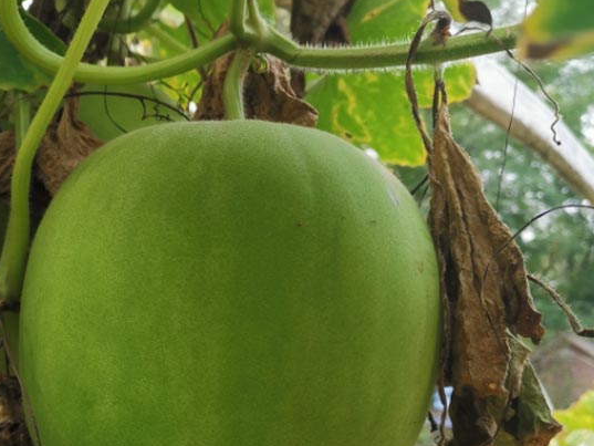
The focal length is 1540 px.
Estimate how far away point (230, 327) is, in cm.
71.6
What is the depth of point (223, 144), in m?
0.758
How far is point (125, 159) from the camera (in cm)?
77.2
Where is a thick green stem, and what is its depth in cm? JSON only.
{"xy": [49, 109], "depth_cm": 78.7}
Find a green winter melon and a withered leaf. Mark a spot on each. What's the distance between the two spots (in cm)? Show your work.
Green winter melon: pixel (228, 333), depth ≈ 71.5 cm
Withered leaf: pixel (476, 271), depth ≈ 81.4 cm
Gap in the image plane ≈ 13.6 cm
Depth gap = 81.4 - 71.5 = 9.9 cm
Total distance = sqrt(gap in the image plane^2 + depth gap^2) = sqrt(13.6^2 + 9.9^2) = 16.8 cm
